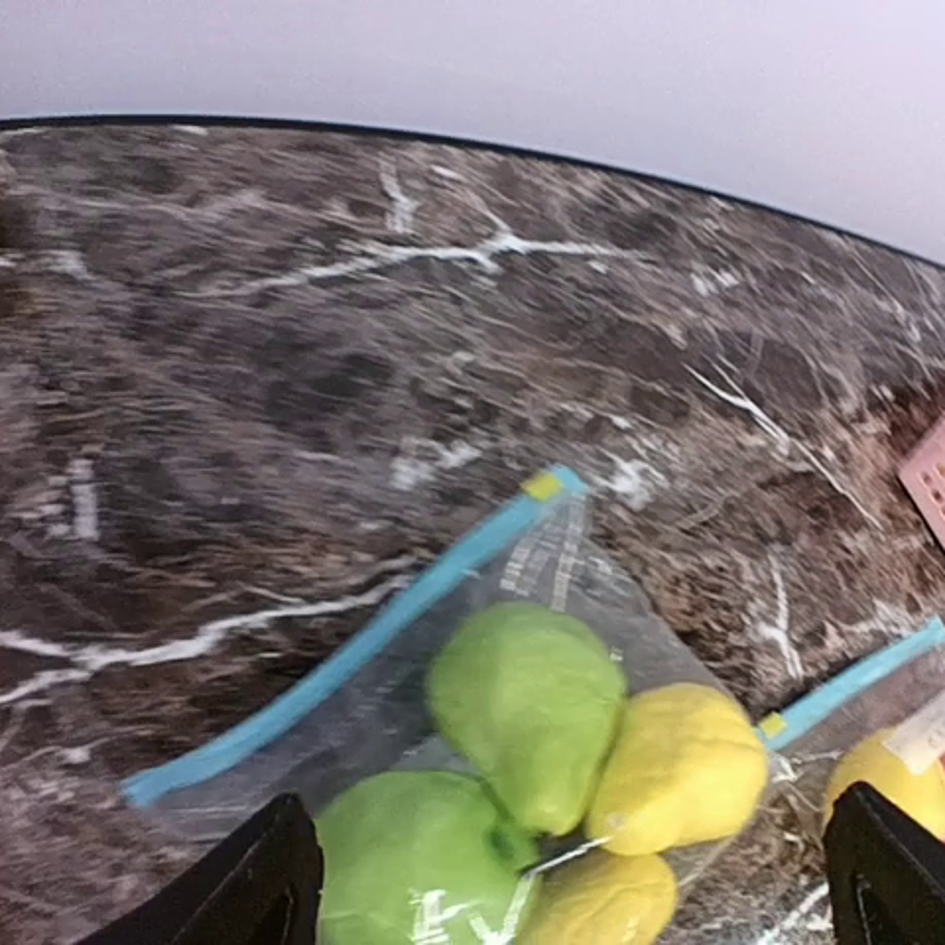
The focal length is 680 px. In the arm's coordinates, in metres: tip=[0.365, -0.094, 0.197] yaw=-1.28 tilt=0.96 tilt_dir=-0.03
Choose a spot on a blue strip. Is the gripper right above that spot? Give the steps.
Blue strip: at (495, 532)
Spot straight below the gripper: (423, 812)
Error right in the image ~ 0.033 m
Error up in the image ~ 0.112 m
Image right, in the arm's axes = (cos(yaw), sin(yaw)) = (cos(-1.28), sin(-1.28)) = (0.287, -0.958)
Image up, in the arm's axes = (-sin(yaw), cos(yaw)) = (0.958, 0.287)
Move = error right * image right + error up * image up = 0.033 * (0.287, -0.958) + 0.112 * (0.958, 0.287) = (0.117, 0.001) m
Goal = tip + move = (0.365, -0.094) + (0.117, 0.001) = (0.482, -0.093) m
Length of the move = sqrt(0.117**2 + 0.001**2) = 0.117 m
Lined up (within 0.02 m)? 0.117 >= 0.02, so no
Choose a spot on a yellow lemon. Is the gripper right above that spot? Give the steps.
Yellow lemon: at (684, 778)
Spot straight below the gripper: (423, 812)
Error right in the image ~ 0.091 m
Error up in the image ~ 0.010 m
Image right, in the arm's axes = (cos(yaw), sin(yaw)) = (cos(-1.28), sin(-1.28)) = (0.287, -0.958)
Image up, in the arm's axes = (-sin(yaw), cos(yaw)) = (0.958, 0.287)
Move = error right * image right + error up * image up = 0.091 * (0.287, -0.958) + 0.010 * (0.958, 0.287) = (0.036, -0.084) m
Goal = tip + move = (0.365, -0.094) + (0.036, -0.084) = (0.401, -0.178) m
Length of the move = sqrt(0.036**2 + (-0.084)**2) = 0.091 m
Lined up (within 0.02 m)? 0.091 >= 0.02, so no
